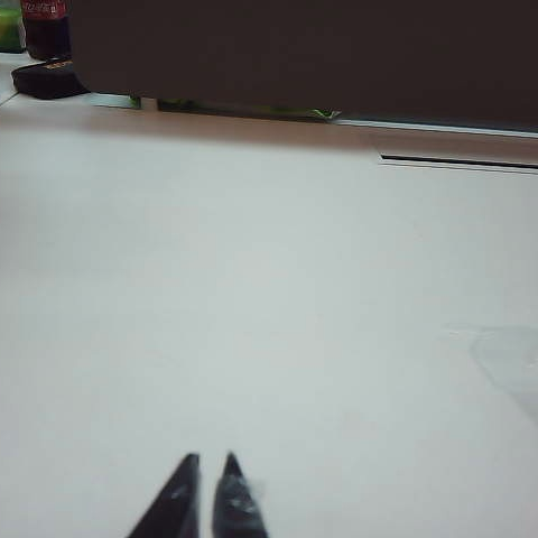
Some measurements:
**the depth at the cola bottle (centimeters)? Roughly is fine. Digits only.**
88

